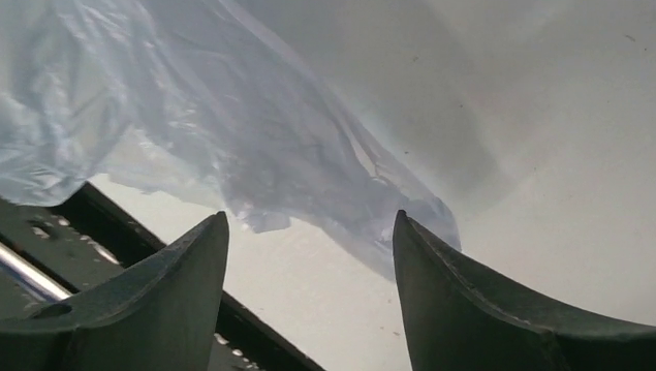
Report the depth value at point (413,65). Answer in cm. Around 19 centimeters.
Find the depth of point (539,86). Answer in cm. Around 19 centimeters.
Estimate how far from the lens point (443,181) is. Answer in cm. Around 21 centimeters.
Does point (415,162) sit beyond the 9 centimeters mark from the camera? Yes.
